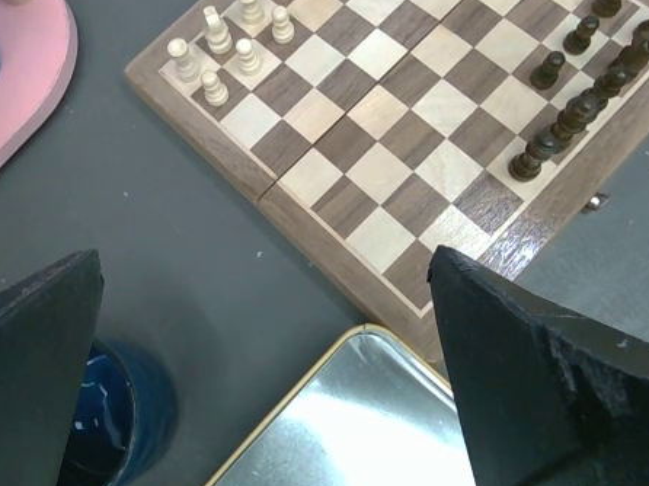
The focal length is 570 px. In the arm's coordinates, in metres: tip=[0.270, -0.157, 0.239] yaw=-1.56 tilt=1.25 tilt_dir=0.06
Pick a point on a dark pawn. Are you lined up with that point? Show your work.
Dark pawn: pixel (544, 74)
Spot straight below the gripper: (318, 351)
Gap right in the image ≈ 0.147 m
Gap up in the image ≈ 0.158 m
Image right, in the arm's axes = (cos(yaw), sin(yaw)) = (cos(-1.56), sin(-1.56)) = (0.011, -1.000)
Image up, in the arm's axes = (-sin(yaw), cos(yaw)) = (1.000, 0.011)
Move = gap right · image right + gap up · image up = 0.147 · (0.011, -1.000) + 0.158 · (1.000, 0.011) = (0.160, -0.145) m
New position = tip + move = (0.270, -0.157) + (0.160, -0.145) = (0.430, -0.302) m
Length of the move = √(0.160² + (-0.145)²) = 0.216 m
Lined up (within 0.02 m)? 0.216 ≥ 0.02, so no
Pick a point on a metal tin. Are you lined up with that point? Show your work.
Metal tin: pixel (360, 456)
Spot straight below the gripper: (318, 351)
Gap right in the image ≈ 0.022 m
Gap up in the image ≈ -0.059 m
Image right, in the arm's axes = (cos(yaw), sin(yaw)) = (cos(-1.56), sin(-1.56)) = (0.011, -1.000)
Image up, in the arm's axes = (-sin(yaw), cos(yaw)) = (1.000, 0.011)
Move = gap right · image right + gap up · image up = 0.022 · (0.011, -1.000) + (-0.059) · (1.000, 0.011) = (-0.059, -0.023) m
New position = tip + move = (0.270, -0.157) + (-0.059, -0.023) = (0.211, -0.180) m
Length of the move = √((-0.059)² + (-0.023)²) = 0.063 m
Lined up (within 0.02 m)? 0.063 ≥ 0.02, so no
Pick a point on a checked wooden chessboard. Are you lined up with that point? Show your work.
Checked wooden chessboard: pixel (376, 131)
Spot straight below the gripper: (318, 351)
Gap right in the image ≈ 0.042 m
Gap up in the image ≈ 0.133 m
Image right, in the arm's axes = (cos(yaw), sin(yaw)) = (cos(-1.56), sin(-1.56)) = (0.011, -1.000)
Image up, in the arm's axes = (-sin(yaw), cos(yaw)) = (1.000, 0.011)
Move = gap right · image right + gap up · image up = 0.042 · (0.011, -1.000) + 0.133 · (1.000, 0.011) = (0.133, -0.041) m
New position = tip + move = (0.270, -0.157) + (0.133, -0.041) = (0.403, -0.198) m
Length of the move = √(0.133² + (-0.041)²) = 0.139 m
Lined up (within 0.02 m)? 0.139 ≥ 0.02, so no
